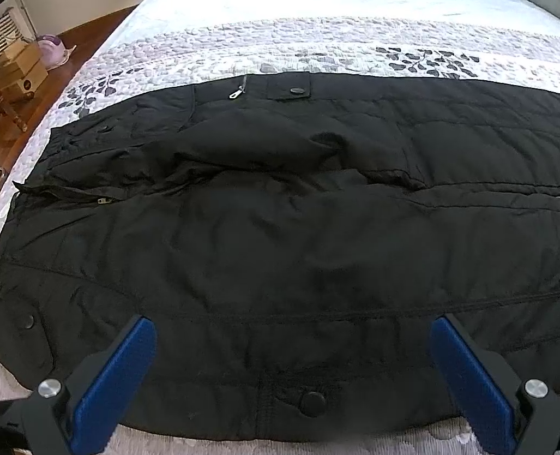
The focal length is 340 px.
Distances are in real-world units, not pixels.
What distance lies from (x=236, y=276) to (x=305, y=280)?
0.056 m

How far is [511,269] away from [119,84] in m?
0.621

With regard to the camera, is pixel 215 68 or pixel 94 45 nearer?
pixel 215 68

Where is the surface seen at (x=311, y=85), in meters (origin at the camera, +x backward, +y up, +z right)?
(-0.409, 0.183, 0.039)

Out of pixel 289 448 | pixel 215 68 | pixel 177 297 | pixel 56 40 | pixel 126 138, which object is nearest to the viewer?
pixel 289 448

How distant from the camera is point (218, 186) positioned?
1.067 feet

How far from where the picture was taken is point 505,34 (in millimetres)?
495

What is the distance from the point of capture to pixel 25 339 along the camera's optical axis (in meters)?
0.244

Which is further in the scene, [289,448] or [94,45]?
[94,45]

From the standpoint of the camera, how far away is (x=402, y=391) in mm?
214

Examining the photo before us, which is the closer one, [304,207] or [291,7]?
[304,207]

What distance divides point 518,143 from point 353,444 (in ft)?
1.237

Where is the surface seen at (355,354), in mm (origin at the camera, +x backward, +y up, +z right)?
(-235, -94, 55)

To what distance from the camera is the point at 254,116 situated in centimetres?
33.6

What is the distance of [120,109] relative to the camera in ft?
1.382

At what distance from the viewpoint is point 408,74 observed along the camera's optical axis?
41.7 centimetres

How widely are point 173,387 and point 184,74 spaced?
445 millimetres

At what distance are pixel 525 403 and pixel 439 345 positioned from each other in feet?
0.147

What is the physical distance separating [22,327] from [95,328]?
9.5 centimetres

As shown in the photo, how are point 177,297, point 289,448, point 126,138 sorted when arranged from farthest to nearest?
point 126,138 → point 177,297 → point 289,448

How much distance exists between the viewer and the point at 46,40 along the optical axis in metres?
1.624

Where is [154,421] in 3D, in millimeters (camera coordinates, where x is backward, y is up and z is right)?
(-218, -150, -99)

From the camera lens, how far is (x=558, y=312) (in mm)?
222
